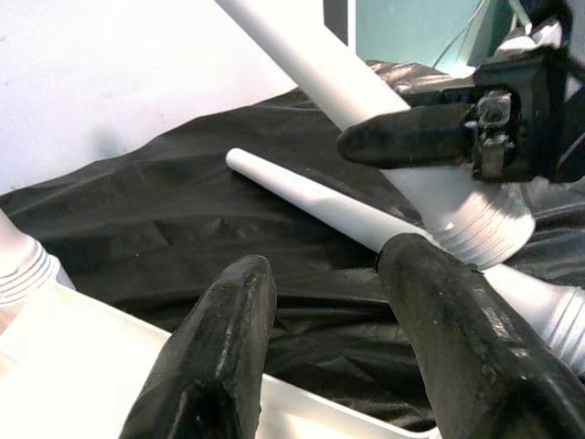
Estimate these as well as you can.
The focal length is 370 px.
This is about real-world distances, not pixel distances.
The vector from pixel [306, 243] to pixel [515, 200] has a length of 7 inches.
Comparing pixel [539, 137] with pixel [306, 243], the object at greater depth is pixel [306, 243].
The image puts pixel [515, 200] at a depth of 7 inches.
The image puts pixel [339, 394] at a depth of 9 inches.
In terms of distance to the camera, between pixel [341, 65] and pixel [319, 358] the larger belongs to pixel [319, 358].
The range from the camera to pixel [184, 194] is 16 inches.
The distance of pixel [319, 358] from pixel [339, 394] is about 1 inch.
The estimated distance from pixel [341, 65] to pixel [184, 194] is 11 inches.
